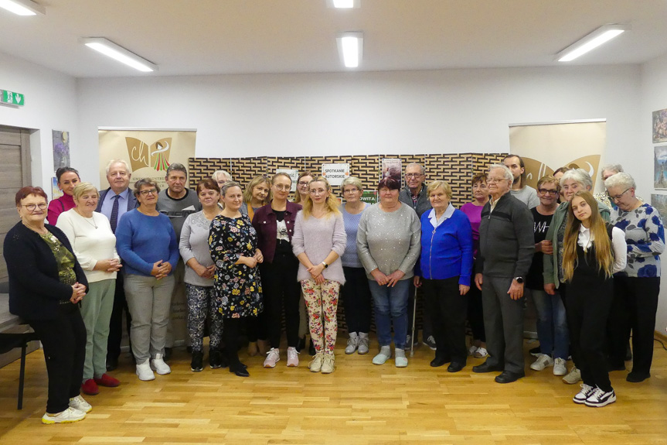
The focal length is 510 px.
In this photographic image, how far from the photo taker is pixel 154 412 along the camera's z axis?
3.51 metres

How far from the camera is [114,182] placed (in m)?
4.25

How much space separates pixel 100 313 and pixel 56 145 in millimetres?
2953

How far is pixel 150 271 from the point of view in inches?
154

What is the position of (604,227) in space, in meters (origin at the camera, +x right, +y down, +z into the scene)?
(1.78, 0.03, 3.38)

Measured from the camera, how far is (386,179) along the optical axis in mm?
4211

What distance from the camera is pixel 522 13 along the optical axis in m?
3.94

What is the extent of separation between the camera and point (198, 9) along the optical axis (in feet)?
12.4

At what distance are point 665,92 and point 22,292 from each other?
19.9 ft

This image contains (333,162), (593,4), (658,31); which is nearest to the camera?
(593,4)

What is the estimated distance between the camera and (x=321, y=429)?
324 cm

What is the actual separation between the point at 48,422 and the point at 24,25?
3051mm

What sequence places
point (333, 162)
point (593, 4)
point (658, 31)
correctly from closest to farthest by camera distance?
point (593, 4) < point (658, 31) < point (333, 162)

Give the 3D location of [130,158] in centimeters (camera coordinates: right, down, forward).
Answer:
(-229, -72, 577)

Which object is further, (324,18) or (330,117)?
(330,117)

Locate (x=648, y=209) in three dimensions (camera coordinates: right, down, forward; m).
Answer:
(2.33, -0.10, 3.79)

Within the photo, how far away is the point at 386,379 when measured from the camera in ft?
13.3

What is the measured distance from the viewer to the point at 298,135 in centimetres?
621

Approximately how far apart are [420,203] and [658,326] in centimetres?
300

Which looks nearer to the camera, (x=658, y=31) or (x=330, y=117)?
(x=658, y=31)

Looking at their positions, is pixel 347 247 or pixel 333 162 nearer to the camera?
pixel 347 247

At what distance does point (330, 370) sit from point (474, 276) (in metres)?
1.47

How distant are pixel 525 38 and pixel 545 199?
5.21 ft
